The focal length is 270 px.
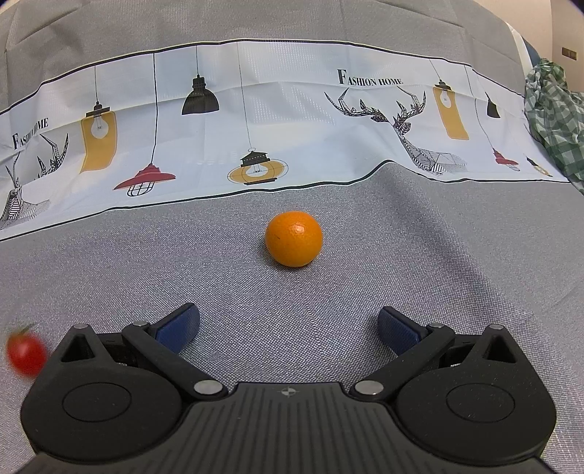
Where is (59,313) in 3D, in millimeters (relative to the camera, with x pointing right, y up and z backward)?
(-164, -50, -138)

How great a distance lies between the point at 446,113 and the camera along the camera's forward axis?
40.8cm

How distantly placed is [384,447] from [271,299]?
12.7 cm

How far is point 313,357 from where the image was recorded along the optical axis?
12.9 centimetres

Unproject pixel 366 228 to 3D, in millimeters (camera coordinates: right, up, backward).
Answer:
(61, 13, -213)

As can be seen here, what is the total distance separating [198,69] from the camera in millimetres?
344

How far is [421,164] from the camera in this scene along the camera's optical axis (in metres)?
0.33

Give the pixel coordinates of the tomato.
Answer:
(26, 352)

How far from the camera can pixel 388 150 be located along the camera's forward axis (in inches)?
12.44

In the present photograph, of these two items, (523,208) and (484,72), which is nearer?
(523,208)

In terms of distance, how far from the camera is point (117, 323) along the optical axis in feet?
0.46

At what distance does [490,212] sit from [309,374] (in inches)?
10.18

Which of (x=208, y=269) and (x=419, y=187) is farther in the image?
(x=419, y=187)

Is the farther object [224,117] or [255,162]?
[224,117]

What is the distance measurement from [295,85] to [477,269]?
37.0 centimetres

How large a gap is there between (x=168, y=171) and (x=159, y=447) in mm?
321

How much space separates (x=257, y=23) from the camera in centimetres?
34.0

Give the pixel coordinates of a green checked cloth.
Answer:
(554,112)

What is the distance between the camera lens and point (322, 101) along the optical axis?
390mm

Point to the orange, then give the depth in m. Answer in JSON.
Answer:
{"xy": [294, 239], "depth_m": 0.174}
